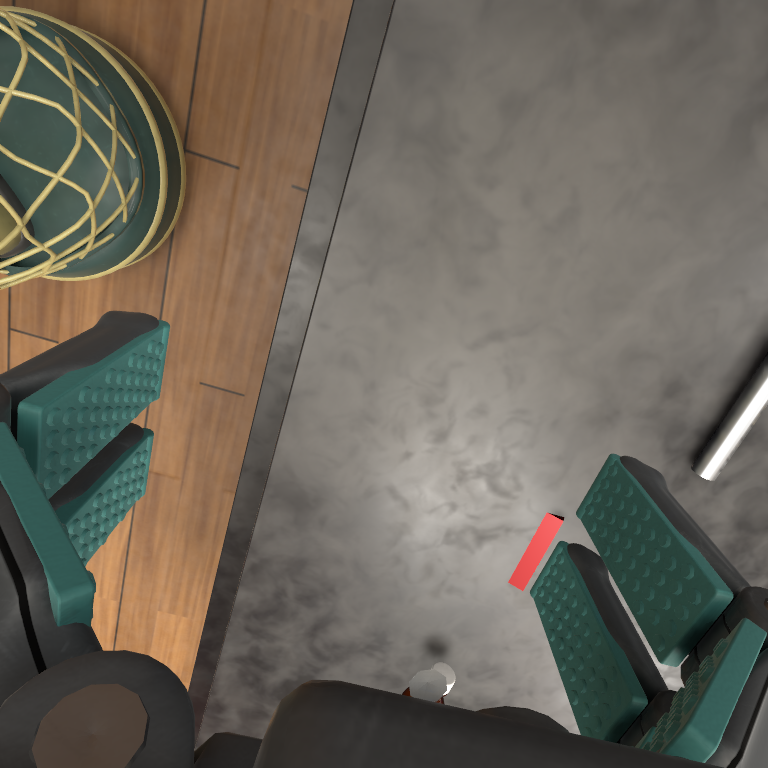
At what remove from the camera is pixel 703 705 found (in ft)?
0.212

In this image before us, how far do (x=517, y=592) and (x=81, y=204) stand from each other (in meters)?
1.184

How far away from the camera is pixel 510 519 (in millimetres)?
470

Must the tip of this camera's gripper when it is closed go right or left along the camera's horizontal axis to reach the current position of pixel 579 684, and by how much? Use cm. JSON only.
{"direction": "right", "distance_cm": 4.8}

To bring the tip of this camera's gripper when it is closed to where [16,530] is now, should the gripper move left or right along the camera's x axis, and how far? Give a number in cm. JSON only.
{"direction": "left", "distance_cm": 3.8}

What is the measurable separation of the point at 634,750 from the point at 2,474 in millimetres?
71

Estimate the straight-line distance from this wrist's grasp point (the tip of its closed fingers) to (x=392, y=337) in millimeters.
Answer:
273

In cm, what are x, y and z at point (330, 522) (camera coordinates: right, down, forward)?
(-5.0, 13.0, 47.5)

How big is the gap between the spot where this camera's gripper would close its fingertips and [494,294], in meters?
0.281

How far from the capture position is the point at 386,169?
1.150 feet

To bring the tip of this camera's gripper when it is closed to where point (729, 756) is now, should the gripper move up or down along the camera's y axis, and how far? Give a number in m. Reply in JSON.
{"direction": "down", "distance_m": 0.021}

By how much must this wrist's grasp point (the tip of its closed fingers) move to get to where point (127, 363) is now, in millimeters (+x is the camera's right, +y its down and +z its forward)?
(-48, -27, -33)

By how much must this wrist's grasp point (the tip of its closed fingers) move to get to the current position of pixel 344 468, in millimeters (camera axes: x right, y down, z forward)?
(-32, 52, 317)

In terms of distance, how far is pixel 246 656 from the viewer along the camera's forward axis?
55.1cm

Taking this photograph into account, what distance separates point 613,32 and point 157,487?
1747mm

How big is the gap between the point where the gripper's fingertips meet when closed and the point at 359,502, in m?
0.343

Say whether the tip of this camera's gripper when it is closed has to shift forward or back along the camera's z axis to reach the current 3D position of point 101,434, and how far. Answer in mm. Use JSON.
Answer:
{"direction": "back", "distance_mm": 35}

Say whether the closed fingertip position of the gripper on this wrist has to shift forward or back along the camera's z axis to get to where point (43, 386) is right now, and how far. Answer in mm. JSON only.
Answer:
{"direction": "back", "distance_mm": 50}

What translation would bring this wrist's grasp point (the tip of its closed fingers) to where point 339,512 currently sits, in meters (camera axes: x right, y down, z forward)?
(-0.038, 0.096, 0.336)

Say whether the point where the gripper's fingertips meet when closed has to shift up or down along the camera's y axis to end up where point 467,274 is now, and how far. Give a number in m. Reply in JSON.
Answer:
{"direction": "up", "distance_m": 0.105}
